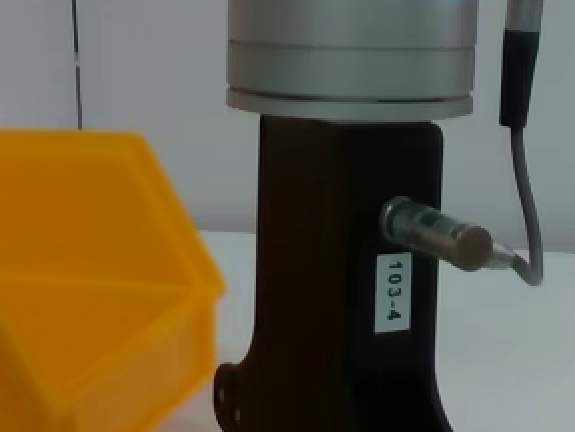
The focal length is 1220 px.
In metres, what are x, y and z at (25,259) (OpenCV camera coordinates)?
(-0.109, 0.018, 0.505)

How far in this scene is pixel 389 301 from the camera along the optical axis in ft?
0.91

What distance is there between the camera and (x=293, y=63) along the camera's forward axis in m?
0.26

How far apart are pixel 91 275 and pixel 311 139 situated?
0.25 metres

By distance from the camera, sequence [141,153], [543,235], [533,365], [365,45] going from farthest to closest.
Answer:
[543,235] > [533,365] > [141,153] > [365,45]

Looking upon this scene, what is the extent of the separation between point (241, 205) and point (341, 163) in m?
0.59

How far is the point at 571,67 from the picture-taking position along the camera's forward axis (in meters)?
0.77

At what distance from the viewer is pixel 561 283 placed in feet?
2.30

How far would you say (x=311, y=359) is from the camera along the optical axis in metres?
0.28

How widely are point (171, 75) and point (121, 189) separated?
1.225ft

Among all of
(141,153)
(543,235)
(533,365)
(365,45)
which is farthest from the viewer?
(543,235)

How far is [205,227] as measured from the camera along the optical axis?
2.830 ft

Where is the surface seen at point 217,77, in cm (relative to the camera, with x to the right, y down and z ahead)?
(-4.8, -9.6, 83.7)

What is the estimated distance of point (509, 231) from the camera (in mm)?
805

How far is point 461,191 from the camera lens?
80.7cm

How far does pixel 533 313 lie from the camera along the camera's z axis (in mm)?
649

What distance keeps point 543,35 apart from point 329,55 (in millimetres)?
542

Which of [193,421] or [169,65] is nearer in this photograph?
[193,421]

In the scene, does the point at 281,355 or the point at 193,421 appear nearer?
the point at 281,355

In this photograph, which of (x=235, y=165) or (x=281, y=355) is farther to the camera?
(x=235, y=165)

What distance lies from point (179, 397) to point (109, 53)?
44.7cm

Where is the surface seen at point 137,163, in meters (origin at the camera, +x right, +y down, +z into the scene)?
(-0.059, -0.021, 0.481)

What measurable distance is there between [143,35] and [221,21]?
0.192 feet
